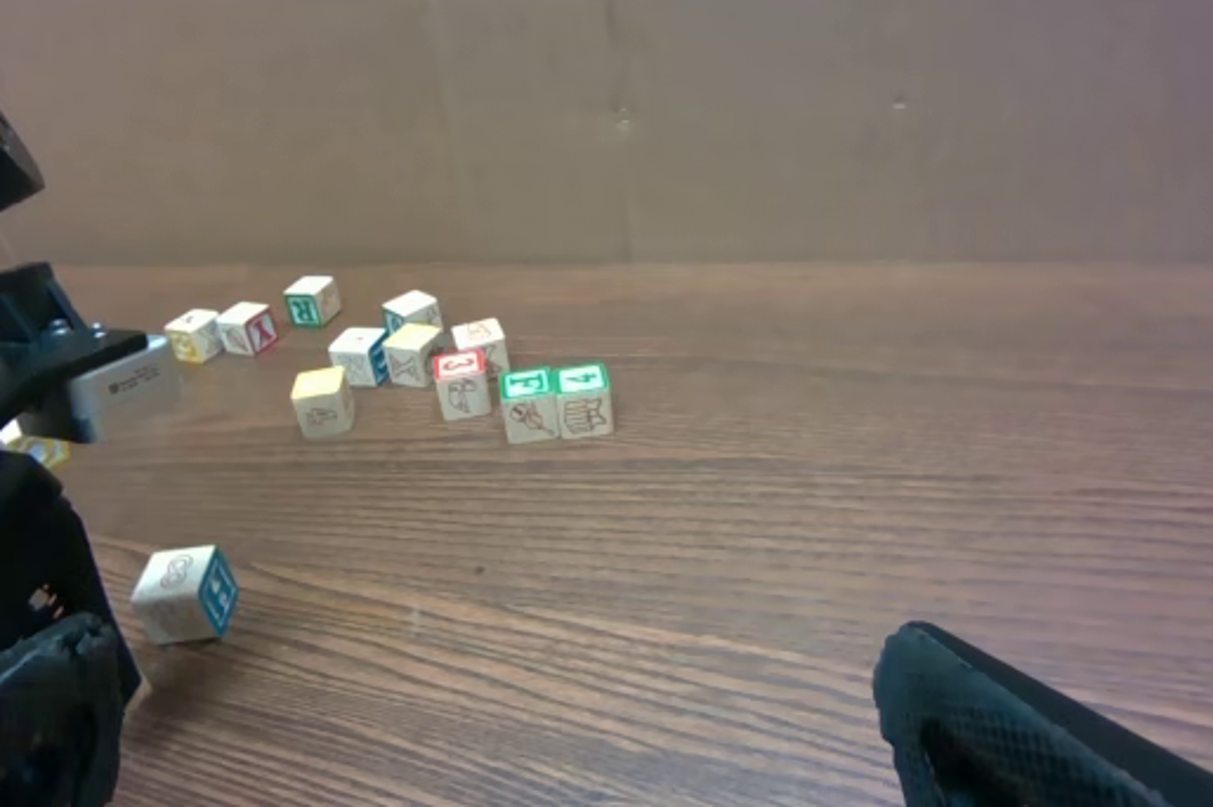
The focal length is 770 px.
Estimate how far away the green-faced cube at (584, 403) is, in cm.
43.0
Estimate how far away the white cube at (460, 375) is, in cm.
46.9
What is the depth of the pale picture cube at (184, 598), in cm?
33.4
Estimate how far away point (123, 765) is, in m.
0.292
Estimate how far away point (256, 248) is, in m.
0.777
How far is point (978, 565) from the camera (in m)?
0.315
